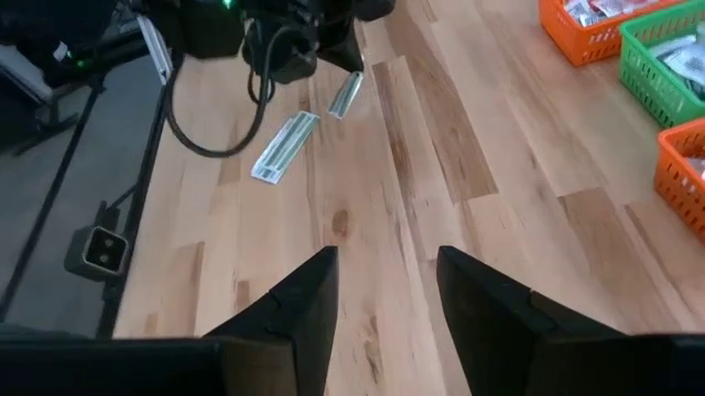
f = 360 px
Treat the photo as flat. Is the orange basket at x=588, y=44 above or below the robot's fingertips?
Above.
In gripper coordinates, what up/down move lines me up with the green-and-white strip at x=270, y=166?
57 millimetres down.
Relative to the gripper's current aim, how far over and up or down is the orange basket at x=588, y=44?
214 millimetres right, 75 millimetres up.
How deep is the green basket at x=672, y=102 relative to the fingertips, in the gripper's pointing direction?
201 millimetres.
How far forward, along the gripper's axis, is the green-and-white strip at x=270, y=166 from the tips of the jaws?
308 millimetres.
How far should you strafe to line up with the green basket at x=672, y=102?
244 millimetres right.
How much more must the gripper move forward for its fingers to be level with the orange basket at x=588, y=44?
283 millimetres.
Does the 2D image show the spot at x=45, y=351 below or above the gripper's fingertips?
Below.
